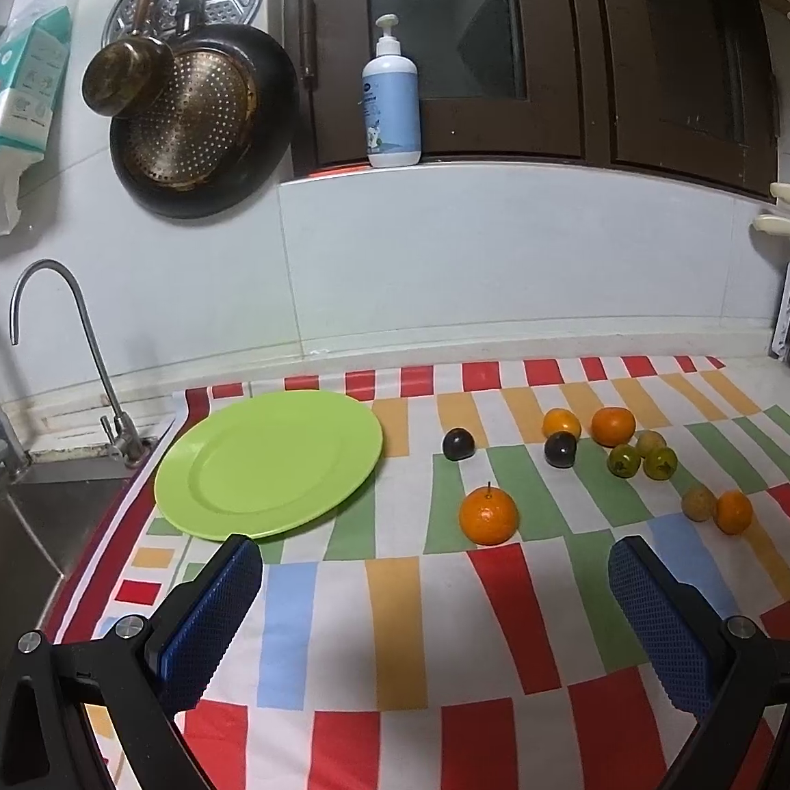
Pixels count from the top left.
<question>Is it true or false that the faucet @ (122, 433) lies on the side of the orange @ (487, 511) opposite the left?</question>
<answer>False</answer>
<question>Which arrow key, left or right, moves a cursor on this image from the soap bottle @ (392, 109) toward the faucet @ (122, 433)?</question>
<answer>Left</answer>
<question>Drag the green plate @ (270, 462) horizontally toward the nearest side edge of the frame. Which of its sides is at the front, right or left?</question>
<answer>Left</answer>
